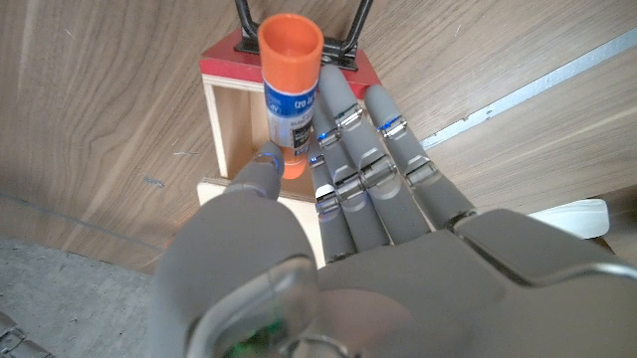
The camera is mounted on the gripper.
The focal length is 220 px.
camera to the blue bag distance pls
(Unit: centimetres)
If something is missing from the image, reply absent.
absent
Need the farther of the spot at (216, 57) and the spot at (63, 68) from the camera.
The spot at (63, 68).
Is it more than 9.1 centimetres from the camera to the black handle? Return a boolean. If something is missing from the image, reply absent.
True
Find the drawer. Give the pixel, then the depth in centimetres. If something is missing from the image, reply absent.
(216, 118), 15.4 centimetres
